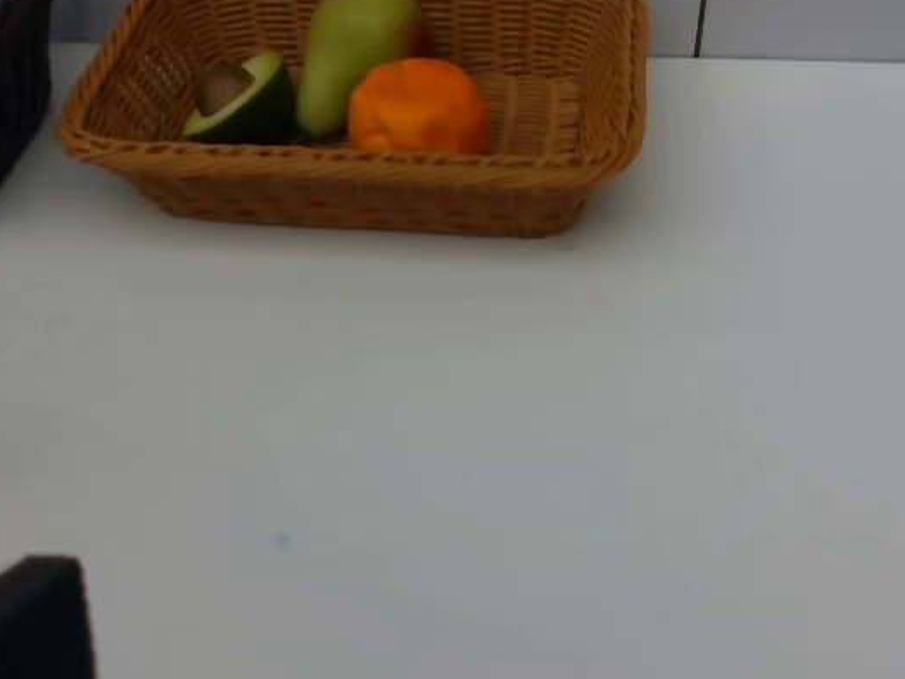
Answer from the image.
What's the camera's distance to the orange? The camera is 53.2 cm from the orange.
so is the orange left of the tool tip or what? Yes
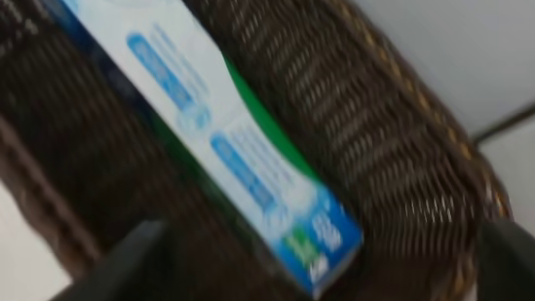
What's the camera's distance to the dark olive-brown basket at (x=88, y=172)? The camera is 33.3 cm from the dark olive-brown basket.
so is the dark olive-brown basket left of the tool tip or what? Yes
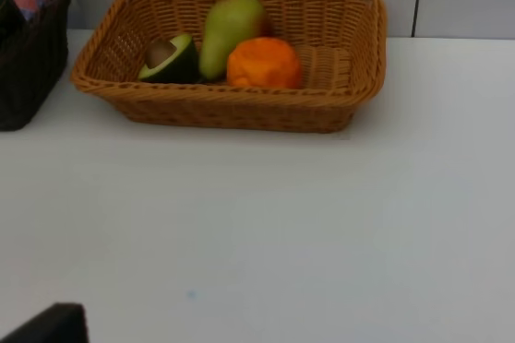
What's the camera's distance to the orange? The camera is 53.2 cm from the orange.
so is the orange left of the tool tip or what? Yes
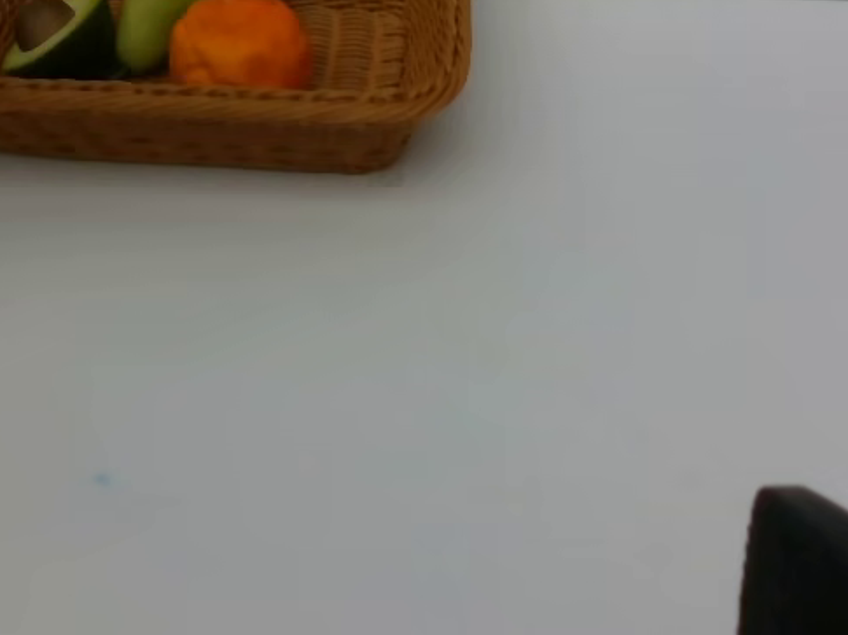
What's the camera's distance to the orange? The camera is 53.2 cm from the orange.
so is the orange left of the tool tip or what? Yes
